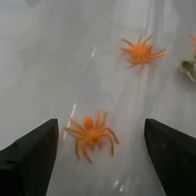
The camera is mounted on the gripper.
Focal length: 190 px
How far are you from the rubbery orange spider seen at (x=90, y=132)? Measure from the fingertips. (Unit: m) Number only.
0.007
